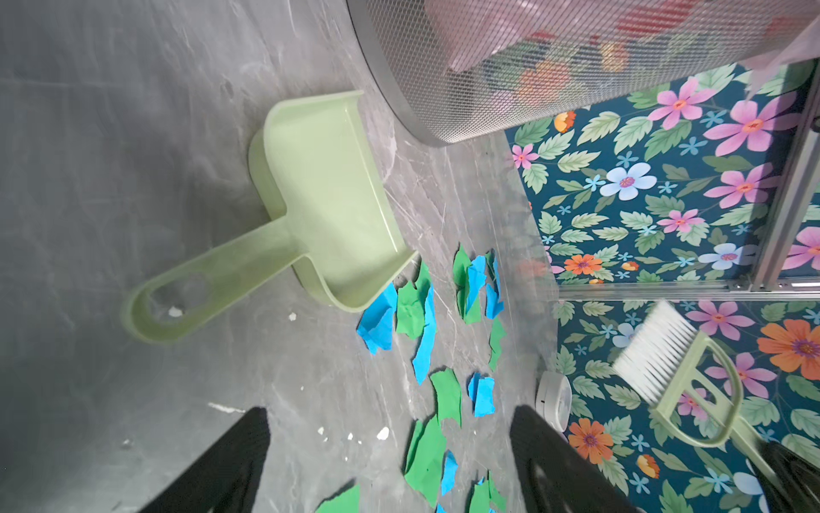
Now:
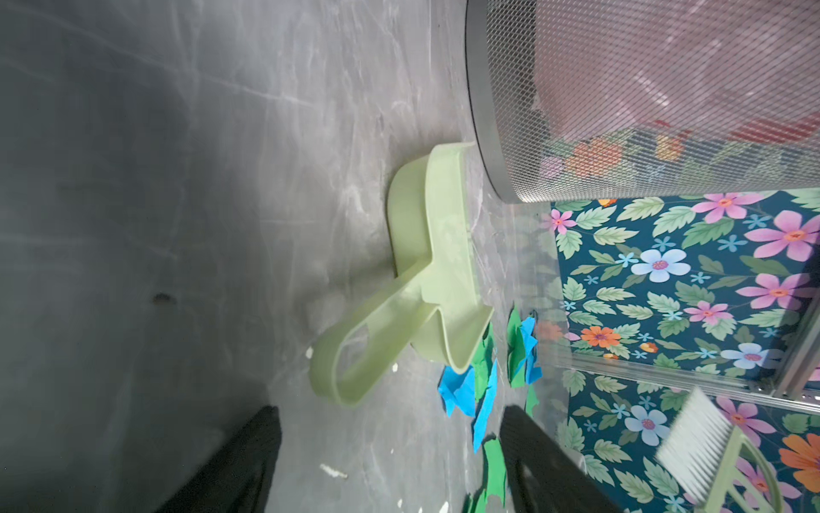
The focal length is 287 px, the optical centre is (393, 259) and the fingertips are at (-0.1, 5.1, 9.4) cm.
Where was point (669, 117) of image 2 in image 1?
[547, 26]
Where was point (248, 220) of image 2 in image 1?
[65, 203]
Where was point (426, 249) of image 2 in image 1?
[283, 204]
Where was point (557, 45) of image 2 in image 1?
out of view
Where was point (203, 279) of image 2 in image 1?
[21, 260]
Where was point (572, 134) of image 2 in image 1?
[465, 59]
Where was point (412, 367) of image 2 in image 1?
[317, 315]
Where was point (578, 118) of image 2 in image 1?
[464, 40]
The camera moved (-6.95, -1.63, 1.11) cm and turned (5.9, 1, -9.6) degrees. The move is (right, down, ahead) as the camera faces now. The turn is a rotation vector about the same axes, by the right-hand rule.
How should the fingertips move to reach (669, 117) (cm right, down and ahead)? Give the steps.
In image 1: (547, 26)
Lens distortion: small
Corrected for the turn = (547, 26) rotated by (-5.9, -1, 9.6) degrees = (562, 99)
Parallax in x = 562 - 669 = -107 px
Pixels from centre = 562 - 393 = 169 px
Depth = (focal length * move right - pixels from centre * move ahead) / parallax = (287 * (-6.95) - 169 * 1.11) / (-107) = (-1994.65 - 187.59) / (-107) = -2182.24 / (-107) = 20.4 cm
Right of the camera ~ 19.8 cm
Down from the camera ~ -9.5 cm
Offset = (right, down, depth) - fingertips = (19.8, -9.5, 20.4) - (-0.1, 5.1, 9.4) = (19.9, -14.6, 11.0) cm
Would the fingertips close on that exact spot? no
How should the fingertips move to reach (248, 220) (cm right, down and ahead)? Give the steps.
In image 1: (65, 203)
Lens distortion: small
Corrected for the turn = (65, 203) rotated by (-5.9, -1, 9.6) degrees = (73, 179)
Parallax in x = 73 - 248 = -175 px
Pixels from centre = 73 - 393 = -320 px
Depth = (focal length * move right - pixels from centre * move ahead) / parallax = (287 * (-6.95) - (-320) * 1.11) / (-175) = (-1994.65 - (-355.2)) / (-175) = -1639.45 / (-175) = 9.4 cm
Right of the camera = (x - centre x) * depth / focal length = (248 - 393) * 9.4 / 287 = -4.7 cm
Down from the camera = (y - centre y) * depth / focal length = (220 - 259) * 9.4 / 287 = -1.3 cm
Offset = (right, down, depth) - fingertips = (-4.7, -1.3, 9.4) - (-0.1, 5.1, 9.4) = (-4.6, -6.4, 0.0) cm
Would the fingertips close on that exact spot? no
